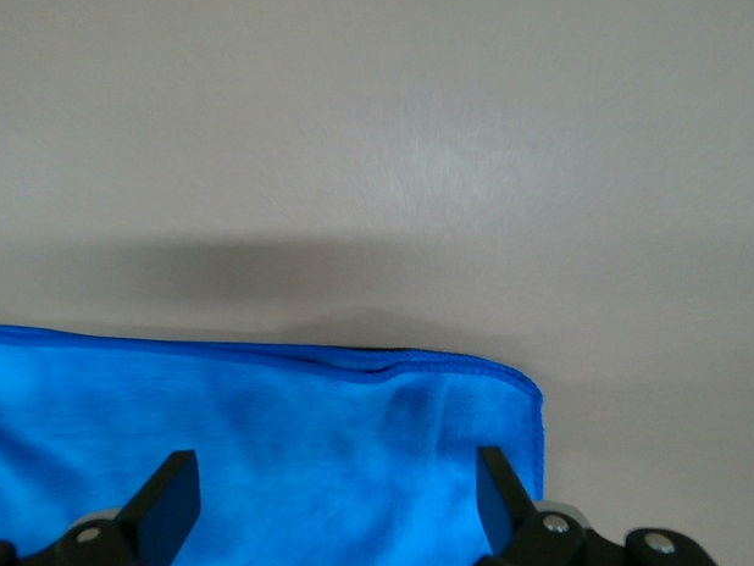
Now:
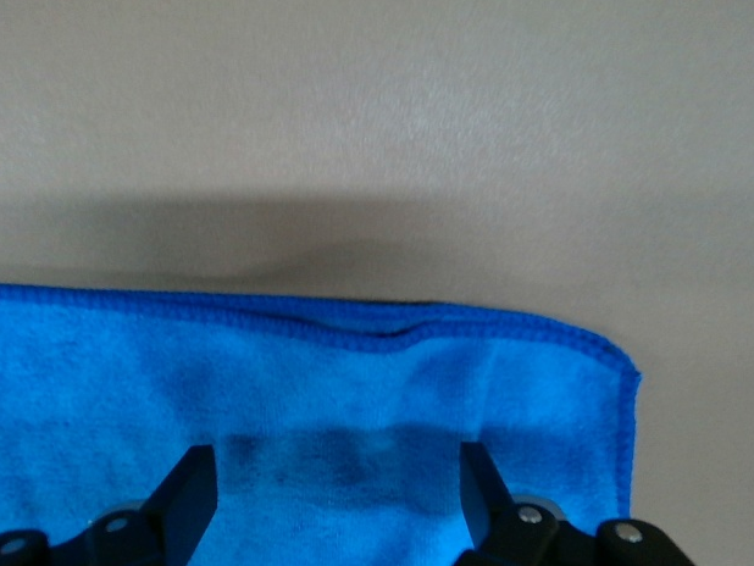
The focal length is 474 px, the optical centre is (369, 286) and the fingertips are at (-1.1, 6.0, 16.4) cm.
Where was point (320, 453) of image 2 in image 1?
[328, 454]
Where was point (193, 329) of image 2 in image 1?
[242, 368]
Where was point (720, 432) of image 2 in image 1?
[607, 436]
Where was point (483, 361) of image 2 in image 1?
[439, 389]
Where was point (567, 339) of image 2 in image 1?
[496, 373]
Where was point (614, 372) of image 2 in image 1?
[527, 395]
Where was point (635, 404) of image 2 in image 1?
[541, 417]
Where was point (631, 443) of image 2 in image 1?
[541, 444]
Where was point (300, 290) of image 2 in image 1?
[316, 341]
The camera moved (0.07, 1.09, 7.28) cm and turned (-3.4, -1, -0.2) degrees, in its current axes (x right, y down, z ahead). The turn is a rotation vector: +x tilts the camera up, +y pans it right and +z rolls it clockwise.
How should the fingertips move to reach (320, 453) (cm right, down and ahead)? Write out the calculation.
Same point in image 1: (328, 454)
Lens distortion: small
Without the rotation = (328, 454) rotated by (3.4, 1, 0.2) degrees = (336, 423)
Disparity in y = 423 − 453 = -30 px
Pixels from centre = 423 − 286 = 137 px
Depth = (focal length × move down − pixels from centre × move ahead) / disparity = (474 × 1.09 − 137 × 7.28) / (-30) = (516.66 − 997.36) / (-30) = -480.7 / (-30) = 16.0 cm
Right of the camera = (x − centre x) × depth / focal length = (320 − 369) × 16.0 / 474 = -1.7 cm
Down from the camera = (y − centre y) × depth / focal length = (453 − 286) × 16.0 / 474 = 5.6 cm
From the fingertips = (right, down, depth) − fingertips = (-1.7, 5.6, 16.0) − (-1.1, 6.0, 16.4) = (-0.6, -0.4, -0.4) cm
If I closed now, would that point be between the fingertips? yes
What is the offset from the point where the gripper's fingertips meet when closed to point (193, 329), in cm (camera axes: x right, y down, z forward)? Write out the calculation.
Same point in image 1: (242, 368)
Lens distortion: small
Without the rotation = (242, 368) rotated by (3.4, 1, 0.2) degrees = (252, 339)
Disparity in x = 252 − 193 = 59 px
Pixels from centre = 252 − 369 = -117 px
Depth = (focal length × move right − pixels from centre × move ahead) / disparity = (474 × 0.07 − (-117) × 7.28) / 59 = (33.18 − (-851.76)) / 59 = 884.94 / 59 = 15.0 cm
Right of the camera = (x − centre x) × depth / focal length = (193 − 369) × 15.0 / 474 = -5.6 cm
Down from the camera = (y − centre y) × depth / focal length = (329 − 286) × 15.0 / 474 = 1.4 cm
From the fingertips = (right, down, depth) − fingertips = (-5.6, 1.4, 15.0) − (-1.1, 6.0, 16.4) = (-4.5, -4.6, -1.4) cm
If I closed now, would that point be between the fingertips? no
